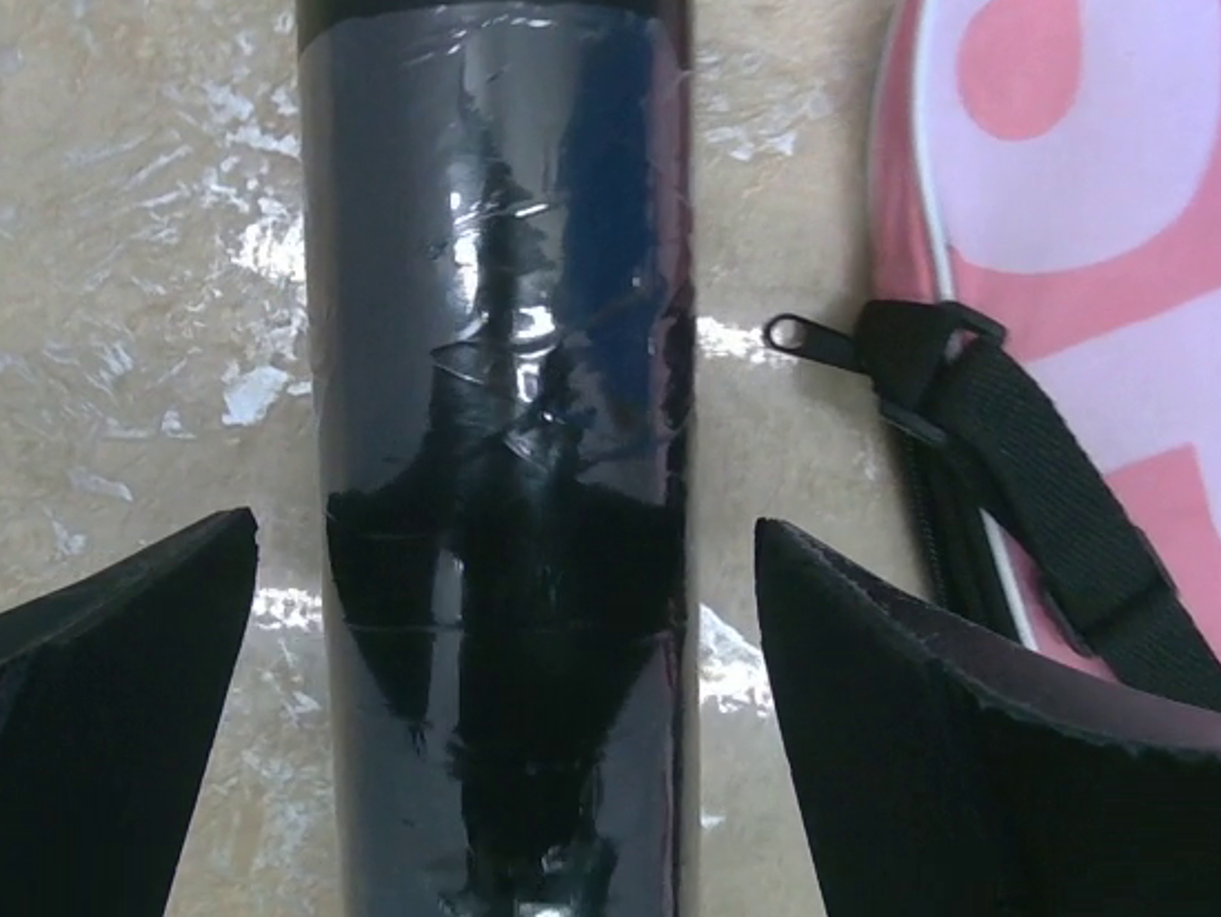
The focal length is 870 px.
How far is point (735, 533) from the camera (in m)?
0.19
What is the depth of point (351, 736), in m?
0.14
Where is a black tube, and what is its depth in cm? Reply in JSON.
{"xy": [498, 23], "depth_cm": 11.6}
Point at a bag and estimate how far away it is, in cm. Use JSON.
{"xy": [1060, 145], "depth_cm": 16.0}
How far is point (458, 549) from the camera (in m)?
0.12
